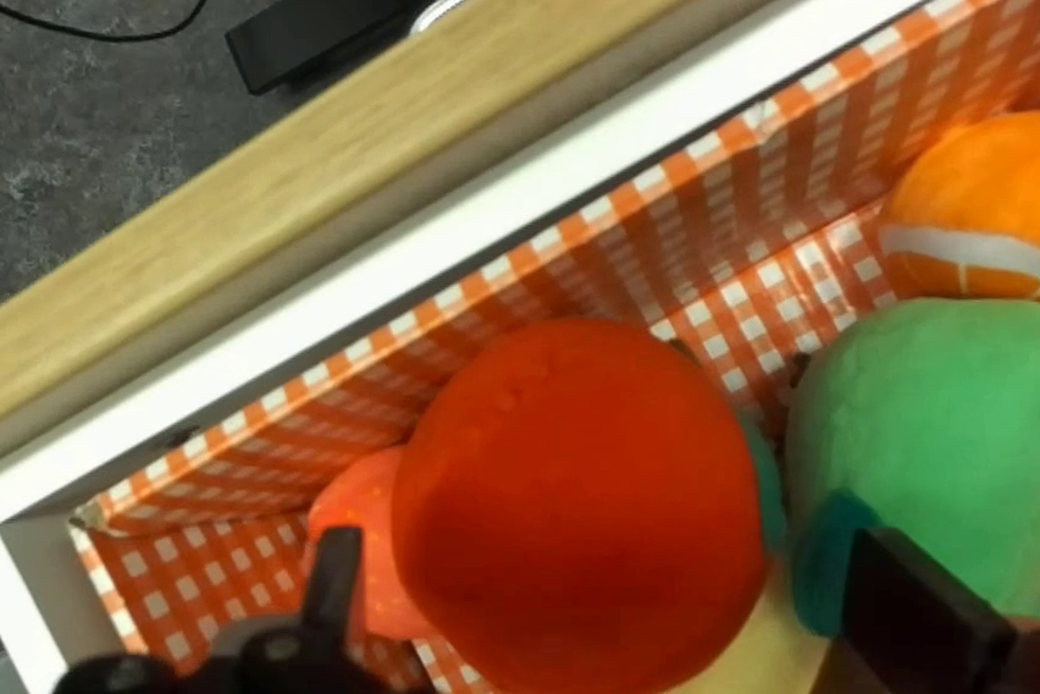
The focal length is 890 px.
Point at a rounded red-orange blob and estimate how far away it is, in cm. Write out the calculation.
Location: (579, 551)
Edge pixels: (455, 375), (714, 658)
Span in pixels = √((714 - 455)² + (658 - 375)²) = 384 px
True span ≈ 7.7 cm
Depth = focal length · true span / span in pixels = 890 · 7.7 / 384 = 17.8 cm
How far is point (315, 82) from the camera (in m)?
1.028
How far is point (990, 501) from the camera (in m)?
0.178
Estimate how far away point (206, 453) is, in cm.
18.5
